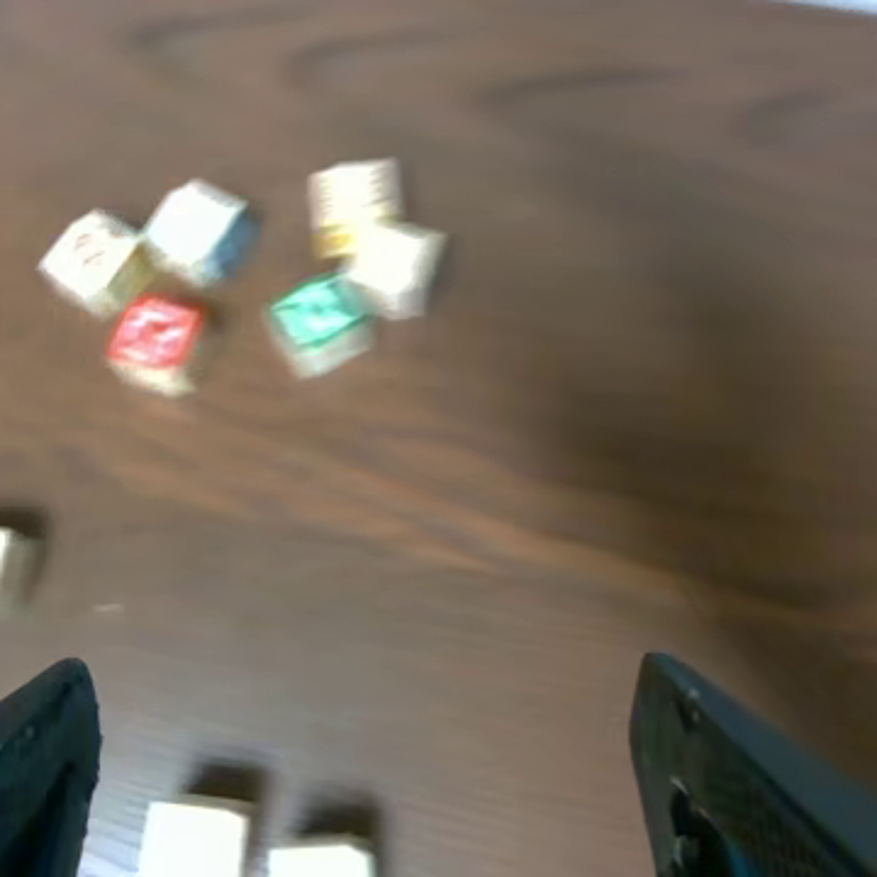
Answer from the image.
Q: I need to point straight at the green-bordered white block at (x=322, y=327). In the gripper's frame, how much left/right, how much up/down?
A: Left by 0.014 meters; down by 0.030 meters.
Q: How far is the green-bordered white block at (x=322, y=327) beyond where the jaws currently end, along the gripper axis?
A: 0.264 meters.
